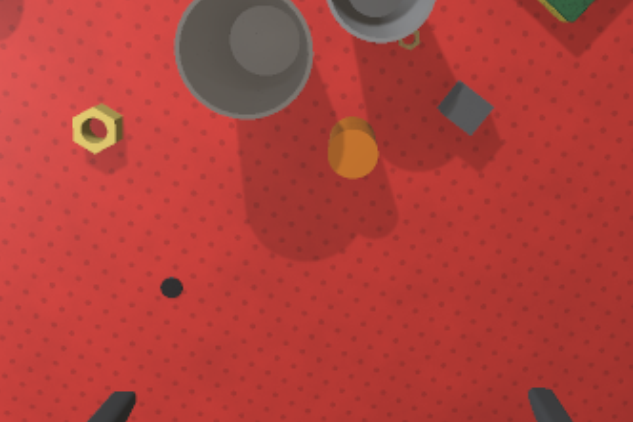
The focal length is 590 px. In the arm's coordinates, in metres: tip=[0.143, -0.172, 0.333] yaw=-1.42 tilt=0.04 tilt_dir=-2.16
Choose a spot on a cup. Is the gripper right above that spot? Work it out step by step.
Cup: at (243, 50)
Spot straight below the gripper: (342, 137)
Offset right in the picture ≈ -0.076 m
Offset up in the picture ≈ 0.060 m
Picture right, in the arm's axes = (cos(yaw), sin(yaw)) = (cos(-1.42), sin(-1.42)) = (0.150, -0.989)
Picture up, in the arm's axes = (-sin(yaw), cos(yaw)) = (0.989, 0.150)
Move = offset right · picture right + offset up · picture up = -0.076 · (0.150, -0.989) + 0.060 · (0.989, 0.150) = (0.048, 0.084) m
Goal = tip + move = (0.143, -0.172) + (0.048, 0.084) = (0.191, -0.088) m
Length of the move = √(0.048² + 0.084²) = 0.097 m
Lined up (within 0.02 m)? 0.097 ≥ 0.02, so no
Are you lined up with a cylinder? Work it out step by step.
Cylinder: at (353, 147)
Spot straight below the gripper: (342, 137)
Offset right in the picture ≈ 0.009 m
Offset up in the picture ≈ -0.008 m
Picture right, in the arm's axes = (cos(yaw), sin(yaw)) = (cos(-1.42), sin(-1.42)) = (0.150, -0.989)
Picture up, in the arm's axes = (-sin(yaw), cos(yaw)) = (0.989, 0.150)
Move = offset right · picture right + offset up · picture up = 0.009 · (0.150, -0.989) + (-0.008) · (0.989, 0.150) = (-0.007, -0.010) m
Goal = tip + move = (0.143, -0.172) + (-0.007, -0.010) = (0.136, -0.182) m
Length of the move = √((-0.007)² + (-0.010)²) = 0.012 m
Lined up (within 0.02 m)? 0.012 < 0.02, so yes
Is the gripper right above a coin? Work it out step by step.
Coin: at (172, 287)
Spot straight below the gripper: (342, 137)
Offset right in the picture ≈ -0.148 m
Offset up in the picture ≈ -0.139 m
Picture right, in the arm's axes = (cos(yaw), sin(yaw)) = (cos(-1.42), sin(-1.42)) = (0.150, -0.989)
Picture up, in the arm's axes = (-sin(yaw), cos(yaw)) = (0.989, 0.150)
Move = offset right · picture right + offset up · picture up = -0.148 · (0.150, -0.989) + (-0.139) · (0.989, 0.150) = (-0.160, 0.126) m
Goal = tip + move = (0.143, -0.172) + (-0.160, 0.126) = (-0.017, -0.046) m
Length of the move = √((-0.160)² + 0.126²) = 0.204 m
Lined up (within 0.02 m)? 0.204 ≥ 0.02, so no
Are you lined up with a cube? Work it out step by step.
Cube: at (464, 107)
Spot straight below the gripper: (342, 137)
Offset right in the picture ≈ 0.093 m
Offset up in the picture ≈ 0.016 m
Picture right, in the arm's axes = (cos(yaw), sin(yaw)) = (cos(-1.42), sin(-1.42)) = (0.150, -0.989)
Picture up, in the arm's axes = (-sin(yaw), cos(yaw)) = (0.989, 0.150)
Move = offset right · picture right + offset up · picture up = 0.093 · (0.150, -0.989) + 0.016 · (0.989, 0.150) = (0.030, -0.090) m
Goal = tip + move = (0.143, -0.172) + (0.030, -0.090) = (0.173, -0.262) m
Length of the move = √(0.030² + (-0.090)²) = 0.095 m
Lined up (within 0.02 m)? 0.095 ≥ 0.02, so no
